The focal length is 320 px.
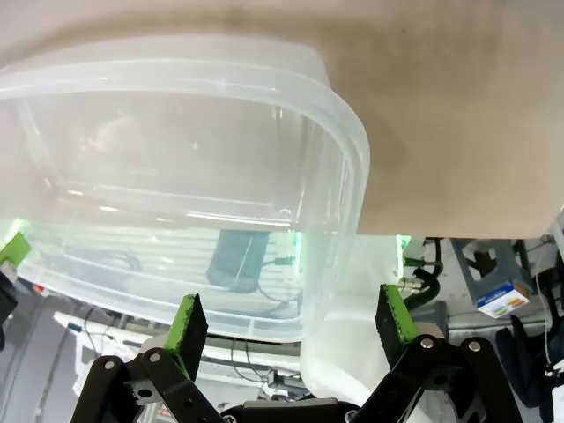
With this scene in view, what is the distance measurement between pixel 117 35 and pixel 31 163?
7.70 inches

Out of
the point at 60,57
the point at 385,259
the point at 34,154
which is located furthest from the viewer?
the point at 385,259

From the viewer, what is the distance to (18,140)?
236mm

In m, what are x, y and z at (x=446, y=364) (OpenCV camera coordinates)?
(0.051, 0.046, 0.084)

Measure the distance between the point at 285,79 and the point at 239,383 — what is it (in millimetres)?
947

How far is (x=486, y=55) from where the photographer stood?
0.141m

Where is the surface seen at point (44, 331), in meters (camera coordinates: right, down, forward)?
(-2.296, 1.099, 2.314)

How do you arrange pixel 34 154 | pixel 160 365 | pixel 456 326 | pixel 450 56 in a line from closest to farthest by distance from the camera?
pixel 160 365
pixel 450 56
pixel 34 154
pixel 456 326

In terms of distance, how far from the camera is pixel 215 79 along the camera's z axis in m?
0.085

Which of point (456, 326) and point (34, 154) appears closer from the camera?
point (34, 154)

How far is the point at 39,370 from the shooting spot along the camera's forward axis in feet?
6.769

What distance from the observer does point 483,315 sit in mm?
1932

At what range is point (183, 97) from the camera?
7.67 inches

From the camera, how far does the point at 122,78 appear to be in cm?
8.8

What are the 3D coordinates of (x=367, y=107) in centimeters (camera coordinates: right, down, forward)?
(5.3, -6.8, 18.4)

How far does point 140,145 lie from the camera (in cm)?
23.0

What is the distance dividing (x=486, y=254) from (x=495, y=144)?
148.0 centimetres

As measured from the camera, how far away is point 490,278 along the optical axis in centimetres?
118.3

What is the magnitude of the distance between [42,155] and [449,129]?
356 millimetres

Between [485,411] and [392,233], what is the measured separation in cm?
21.3

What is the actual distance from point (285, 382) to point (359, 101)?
0.779 meters

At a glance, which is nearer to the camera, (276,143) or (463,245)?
(276,143)

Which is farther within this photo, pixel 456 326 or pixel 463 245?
pixel 456 326
